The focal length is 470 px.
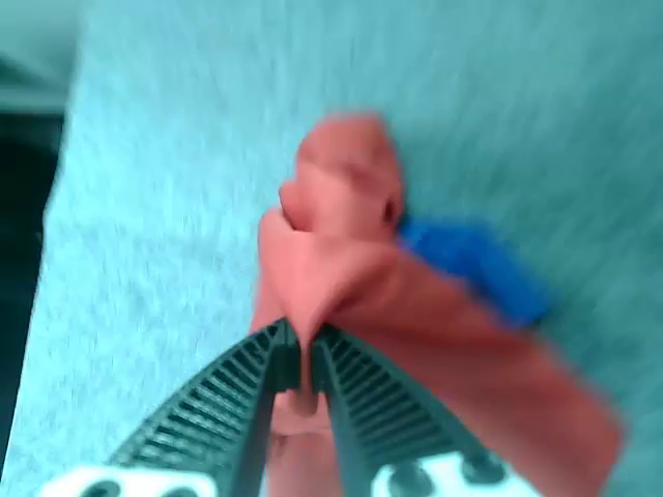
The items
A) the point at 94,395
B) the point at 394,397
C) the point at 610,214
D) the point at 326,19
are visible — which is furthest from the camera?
the point at 94,395

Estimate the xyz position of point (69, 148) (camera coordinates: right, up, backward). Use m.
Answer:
(-0.212, 0.083, -0.384)

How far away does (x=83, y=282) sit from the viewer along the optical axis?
372 mm

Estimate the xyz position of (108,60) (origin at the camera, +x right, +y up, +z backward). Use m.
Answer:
(-0.178, 0.152, -0.378)

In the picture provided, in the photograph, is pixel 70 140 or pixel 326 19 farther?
pixel 70 140

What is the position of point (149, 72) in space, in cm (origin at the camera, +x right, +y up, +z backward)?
(-13.9, 13.7, -36.4)

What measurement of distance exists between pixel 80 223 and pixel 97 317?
0.077 meters

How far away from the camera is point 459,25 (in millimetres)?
294

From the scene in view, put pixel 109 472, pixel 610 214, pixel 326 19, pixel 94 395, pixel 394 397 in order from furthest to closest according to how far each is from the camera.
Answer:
pixel 94 395, pixel 326 19, pixel 610 214, pixel 394 397, pixel 109 472

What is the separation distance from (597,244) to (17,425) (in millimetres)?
441

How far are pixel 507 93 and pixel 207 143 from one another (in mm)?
207

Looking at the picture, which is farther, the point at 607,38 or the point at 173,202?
the point at 173,202

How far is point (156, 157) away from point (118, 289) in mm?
105

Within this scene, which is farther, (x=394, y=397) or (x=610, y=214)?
(x=610, y=214)

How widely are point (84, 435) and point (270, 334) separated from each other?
309mm

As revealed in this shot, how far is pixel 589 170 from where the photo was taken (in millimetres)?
264

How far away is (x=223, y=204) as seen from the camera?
0.338m

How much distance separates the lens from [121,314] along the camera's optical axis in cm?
35.7

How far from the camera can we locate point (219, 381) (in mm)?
103

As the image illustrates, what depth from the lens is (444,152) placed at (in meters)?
0.292

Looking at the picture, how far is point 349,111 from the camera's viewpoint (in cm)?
31.4

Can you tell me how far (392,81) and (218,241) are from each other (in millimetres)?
163

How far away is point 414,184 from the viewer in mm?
296
